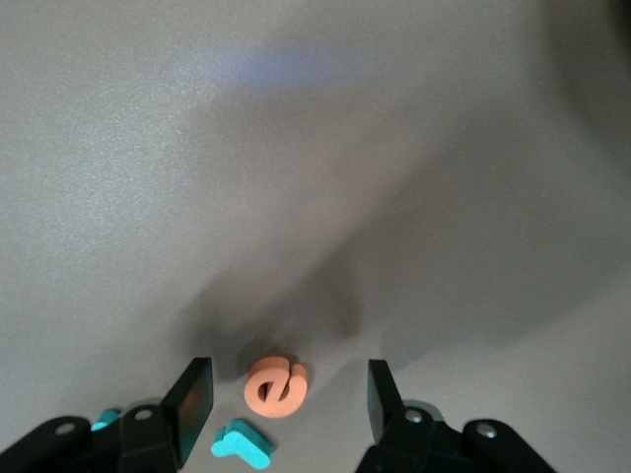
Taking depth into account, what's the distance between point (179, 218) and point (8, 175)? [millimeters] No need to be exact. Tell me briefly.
Approximately 61 mm.
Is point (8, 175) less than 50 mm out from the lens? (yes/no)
no
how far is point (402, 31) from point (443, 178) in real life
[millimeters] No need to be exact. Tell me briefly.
About 54 mm apart.
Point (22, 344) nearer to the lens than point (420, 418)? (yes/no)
no
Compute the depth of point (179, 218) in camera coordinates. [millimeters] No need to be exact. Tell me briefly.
Looks like 143 mm.
